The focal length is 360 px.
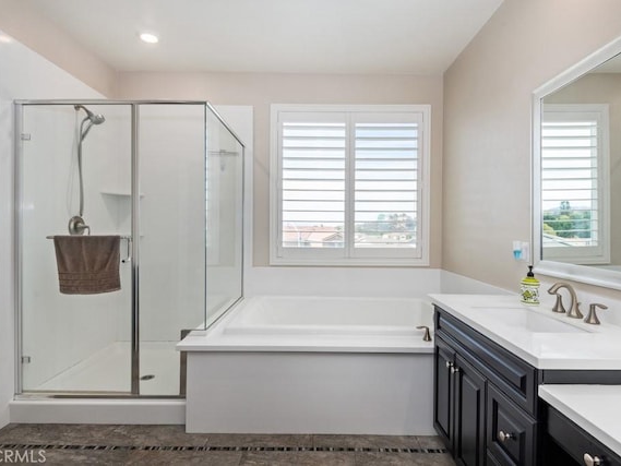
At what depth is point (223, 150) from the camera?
2783 mm

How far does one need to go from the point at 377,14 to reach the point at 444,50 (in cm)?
78

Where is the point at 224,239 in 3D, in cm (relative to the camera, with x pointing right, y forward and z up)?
(-67, 283, -5)

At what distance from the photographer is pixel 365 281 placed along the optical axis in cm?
333

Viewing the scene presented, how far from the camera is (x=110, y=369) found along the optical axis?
8.75ft

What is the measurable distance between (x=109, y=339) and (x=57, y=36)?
7.64 ft

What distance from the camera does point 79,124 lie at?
267 centimetres

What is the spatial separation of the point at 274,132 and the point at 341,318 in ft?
5.80

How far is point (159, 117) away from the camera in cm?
300

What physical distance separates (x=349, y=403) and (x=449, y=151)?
7.37 feet

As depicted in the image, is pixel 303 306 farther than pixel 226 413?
Yes

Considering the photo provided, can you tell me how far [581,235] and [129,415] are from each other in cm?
265

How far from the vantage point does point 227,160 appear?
9.46 ft

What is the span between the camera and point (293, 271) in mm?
3320

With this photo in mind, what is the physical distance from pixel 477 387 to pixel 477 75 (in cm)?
217

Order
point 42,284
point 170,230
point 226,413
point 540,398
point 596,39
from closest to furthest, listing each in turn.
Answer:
point 540,398 → point 596,39 → point 226,413 → point 42,284 → point 170,230

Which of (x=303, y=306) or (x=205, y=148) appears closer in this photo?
(x=205, y=148)

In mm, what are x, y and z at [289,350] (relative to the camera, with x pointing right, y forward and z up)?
(-118, 2088, -677)

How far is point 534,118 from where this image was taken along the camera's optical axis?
6.38ft

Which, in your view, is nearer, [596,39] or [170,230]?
[596,39]

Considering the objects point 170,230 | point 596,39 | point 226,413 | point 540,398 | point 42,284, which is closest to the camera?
point 540,398

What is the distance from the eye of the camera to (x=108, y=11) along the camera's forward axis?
2.44 metres

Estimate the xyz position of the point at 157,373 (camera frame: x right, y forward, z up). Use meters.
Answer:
(-1.08, 2.60, -1.00)
